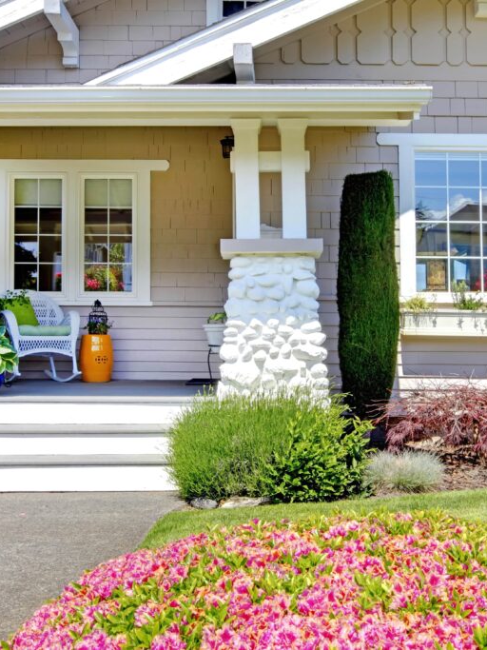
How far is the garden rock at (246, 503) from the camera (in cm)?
498.8
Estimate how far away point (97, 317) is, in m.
7.547
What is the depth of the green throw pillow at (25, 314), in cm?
729.3
